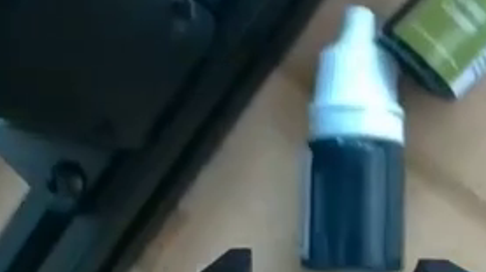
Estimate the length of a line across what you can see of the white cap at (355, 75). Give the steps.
Physical span ≈ 1.4 cm
Opposite edges: (318, 75), (395, 75)
Span in pixels = 395 − 318 = 77 px
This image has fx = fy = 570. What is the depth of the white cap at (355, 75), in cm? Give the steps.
Distance from the camera = focal length × physical span ÷ span in pixels = 570 × 1.4 ÷ 77 = 10.4 cm
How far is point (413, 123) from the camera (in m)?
0.112
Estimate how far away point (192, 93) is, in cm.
10.6
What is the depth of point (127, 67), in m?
0.090
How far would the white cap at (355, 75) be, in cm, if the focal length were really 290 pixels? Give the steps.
Distance from the camera = focal length × physical span ÷ span in pixels = 290 × 1.4 ÷ 77 = 5.3 cm
